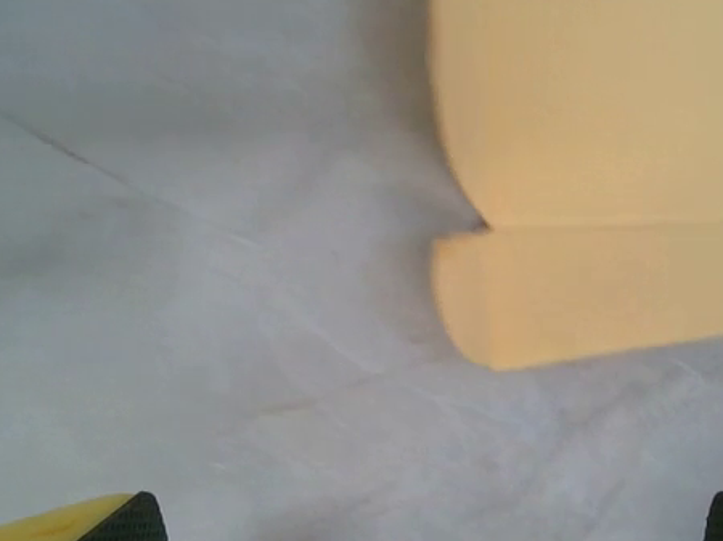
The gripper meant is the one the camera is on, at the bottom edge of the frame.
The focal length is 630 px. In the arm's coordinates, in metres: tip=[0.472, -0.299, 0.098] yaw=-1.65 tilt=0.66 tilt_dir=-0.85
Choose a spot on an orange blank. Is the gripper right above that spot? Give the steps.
Orange blank: pixel (630, 142)
Spot straight below the gripper: (289, 428)
Offset right in the image: about 0.110 m
Offset up in the image: about 0.082 m
Image right, in the arm's axes = (cos(yaw), sin(yaw)) = (cos(-1.65), sin(-1.65)) = (-0.079, -0.997)
Image up, in the arm's axes = (-sin(yaw), cos(yaw)) = (0.997, -0.079)
Move = offset right * image right + offset up * image up = 0.110 * (-0.079, -0.997) + 0.082 * (0.997, -0.079) = (0.073, -0.116) m
Goal = tip + move = (0.472, -0.299) + (0.073, -0.116) = (0.545, -0.415) m
Distance to move = sqrt(0.073^2 + (-0.116)^2) = 0.137 m
Lined up (within 0.02 m)? 0.137 >= 0.02, so no
